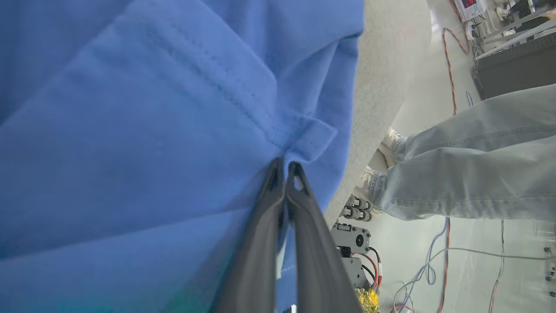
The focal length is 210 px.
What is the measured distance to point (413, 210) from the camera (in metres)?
0.506

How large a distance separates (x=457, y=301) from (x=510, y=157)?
1298 millimetres

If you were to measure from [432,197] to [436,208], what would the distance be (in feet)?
0.089

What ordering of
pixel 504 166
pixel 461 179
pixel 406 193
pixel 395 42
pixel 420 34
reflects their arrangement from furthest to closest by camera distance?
pixel 406 193
pixel 461 179
pixel 504 166
pixel 420 34
pixel 395 42

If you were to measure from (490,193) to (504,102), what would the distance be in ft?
0.740

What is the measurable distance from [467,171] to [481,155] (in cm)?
4.0

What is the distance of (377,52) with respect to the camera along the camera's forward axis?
0.681 ft

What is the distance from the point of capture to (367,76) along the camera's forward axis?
0.194m

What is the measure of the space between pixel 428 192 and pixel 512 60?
1850 mm

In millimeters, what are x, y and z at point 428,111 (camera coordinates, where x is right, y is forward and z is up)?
(827, 1142, 203)

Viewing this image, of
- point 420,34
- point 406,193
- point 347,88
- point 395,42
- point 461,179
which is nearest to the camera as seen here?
point 347,88

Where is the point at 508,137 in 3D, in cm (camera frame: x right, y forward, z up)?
(49.0, 42.4, 2.4)

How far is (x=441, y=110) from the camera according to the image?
1.237 meters

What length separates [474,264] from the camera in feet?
4.297

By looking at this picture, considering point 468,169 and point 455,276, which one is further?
point 455,276

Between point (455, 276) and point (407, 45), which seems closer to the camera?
point (407, 45)

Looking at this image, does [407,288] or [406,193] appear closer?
[406,193]

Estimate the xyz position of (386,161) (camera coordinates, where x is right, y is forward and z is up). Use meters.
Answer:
(0.401, 0.770, -0.045)

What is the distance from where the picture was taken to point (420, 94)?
1.121 m

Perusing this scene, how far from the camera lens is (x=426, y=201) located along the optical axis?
18.88 inches

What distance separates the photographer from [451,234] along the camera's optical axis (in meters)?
1.211

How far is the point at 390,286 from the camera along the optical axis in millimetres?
868

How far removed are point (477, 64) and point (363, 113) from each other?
226.4 cm
